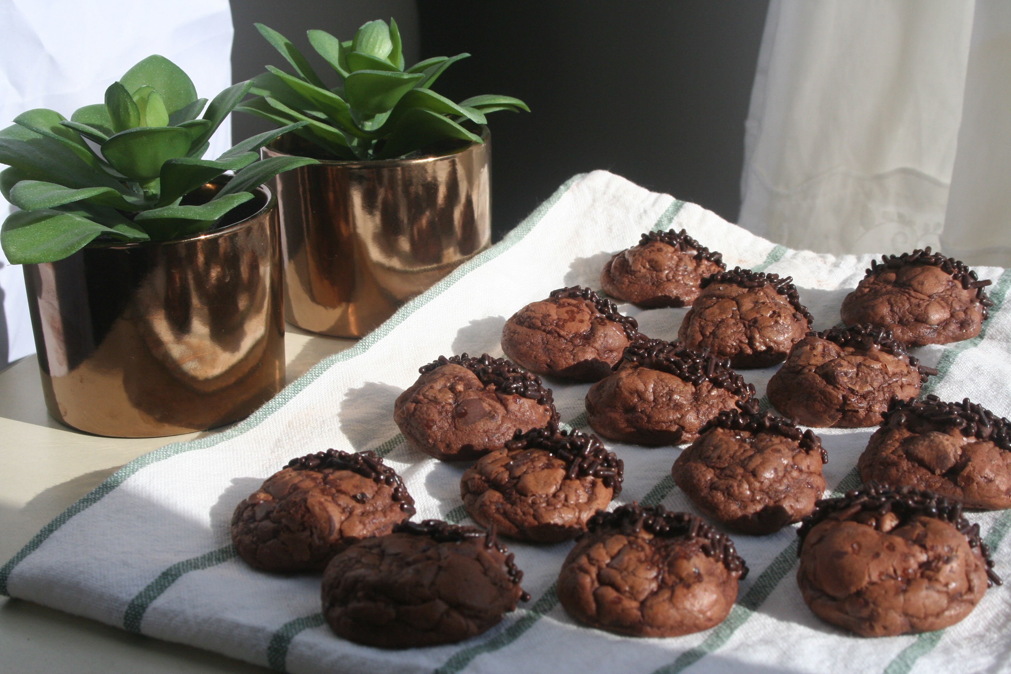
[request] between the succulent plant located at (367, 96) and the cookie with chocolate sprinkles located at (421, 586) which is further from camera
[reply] The succulent plant
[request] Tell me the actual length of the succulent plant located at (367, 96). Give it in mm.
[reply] 119 millimetres
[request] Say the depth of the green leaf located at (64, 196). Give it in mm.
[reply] 500 millimetres
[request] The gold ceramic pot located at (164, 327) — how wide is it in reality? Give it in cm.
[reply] 9.7 centimetres
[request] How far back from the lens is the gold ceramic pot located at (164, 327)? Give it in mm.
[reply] 547 millimetres
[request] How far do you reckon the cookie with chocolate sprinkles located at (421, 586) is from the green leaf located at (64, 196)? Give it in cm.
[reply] 18.3 centimetres
